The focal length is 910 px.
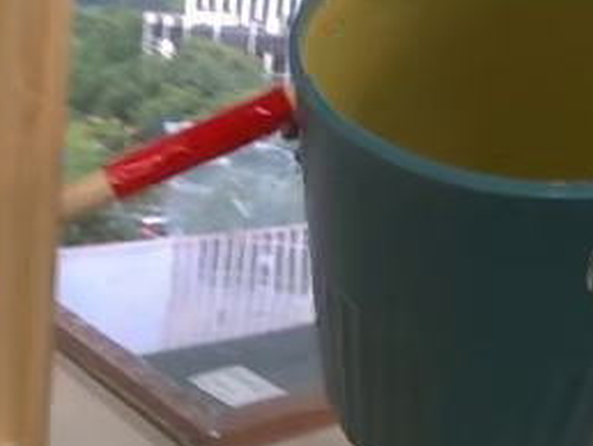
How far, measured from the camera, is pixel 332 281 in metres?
0.190

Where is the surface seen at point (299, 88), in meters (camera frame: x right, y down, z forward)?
(0.000, -0.027, 0.181)

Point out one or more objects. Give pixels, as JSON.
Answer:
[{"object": "mug", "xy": [532, 198]}]

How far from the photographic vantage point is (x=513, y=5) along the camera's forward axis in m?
0.195

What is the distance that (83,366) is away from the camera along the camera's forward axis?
1.774ft

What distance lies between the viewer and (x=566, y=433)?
0.179 metres

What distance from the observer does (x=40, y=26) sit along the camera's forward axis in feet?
0.558

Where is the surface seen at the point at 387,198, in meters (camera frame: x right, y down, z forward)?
(0.016, -0.004, 0.161)

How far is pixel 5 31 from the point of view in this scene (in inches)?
6.62

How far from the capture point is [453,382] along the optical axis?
17.5cm

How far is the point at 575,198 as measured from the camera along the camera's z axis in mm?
140
